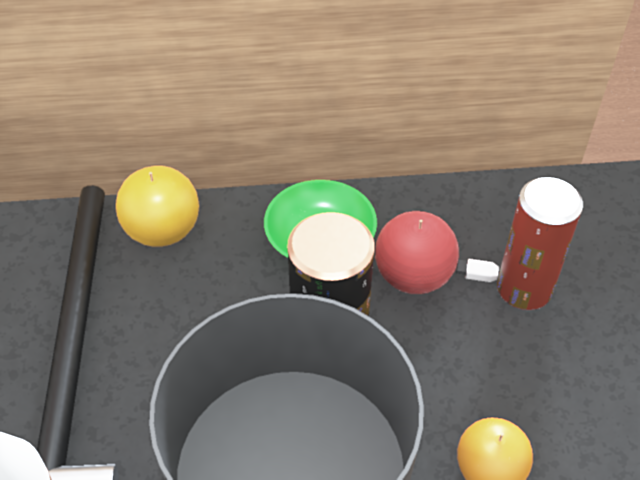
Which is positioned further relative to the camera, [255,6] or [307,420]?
[255,6]

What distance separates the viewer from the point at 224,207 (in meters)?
0.921

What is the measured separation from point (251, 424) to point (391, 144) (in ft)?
2.206

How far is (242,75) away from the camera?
1.205 meters

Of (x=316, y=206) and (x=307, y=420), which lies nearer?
(x=307, y=420)

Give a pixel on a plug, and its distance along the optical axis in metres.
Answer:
(478, 270), 0.853 metres

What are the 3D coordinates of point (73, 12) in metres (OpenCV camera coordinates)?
(-0.309, -0.285, 1.103)

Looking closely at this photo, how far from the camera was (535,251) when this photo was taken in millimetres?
767

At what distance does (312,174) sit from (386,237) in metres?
0.566

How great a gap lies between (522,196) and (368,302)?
0.541ft

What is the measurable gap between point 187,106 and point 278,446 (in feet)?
2.072

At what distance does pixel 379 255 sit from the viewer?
0.821m

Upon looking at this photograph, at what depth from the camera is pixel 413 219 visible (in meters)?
0.816

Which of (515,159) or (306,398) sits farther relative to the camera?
(515,159)

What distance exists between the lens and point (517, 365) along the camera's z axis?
799 millimetres

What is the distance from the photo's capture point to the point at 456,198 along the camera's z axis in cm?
92.9

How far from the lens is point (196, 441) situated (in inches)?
29.42

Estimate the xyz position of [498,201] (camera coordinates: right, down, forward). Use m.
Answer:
(0.188, -0.040, 0.926)
